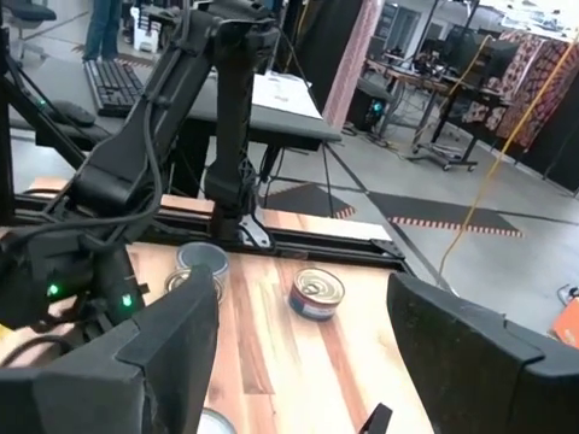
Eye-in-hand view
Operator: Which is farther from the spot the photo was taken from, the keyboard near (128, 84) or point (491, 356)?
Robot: The keyboard near (128, 84).
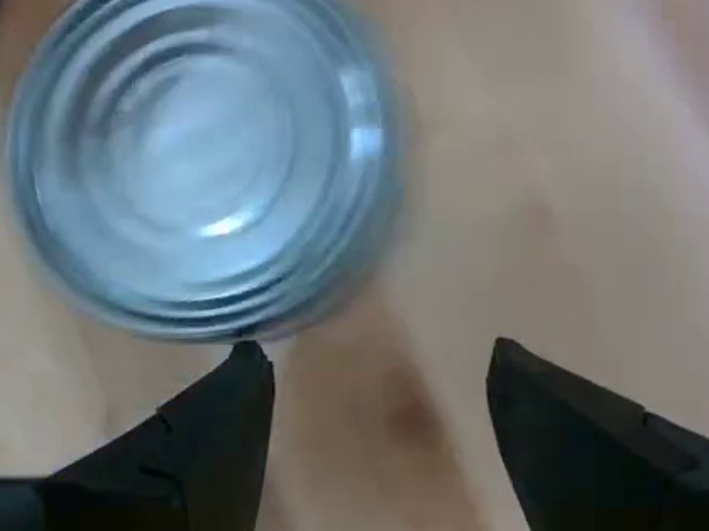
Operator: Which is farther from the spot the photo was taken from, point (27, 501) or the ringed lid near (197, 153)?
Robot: The ringed lid near (197, 153).
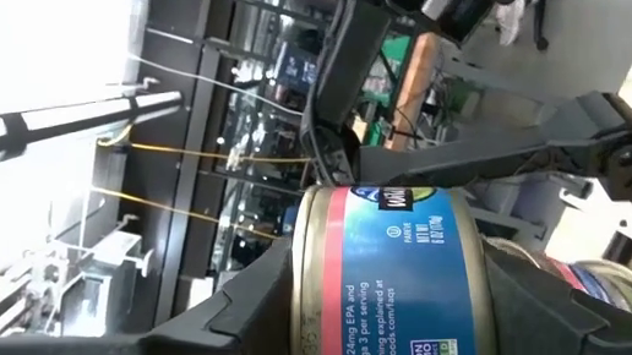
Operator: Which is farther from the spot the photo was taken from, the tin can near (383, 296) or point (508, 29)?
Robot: Point (508, 29).
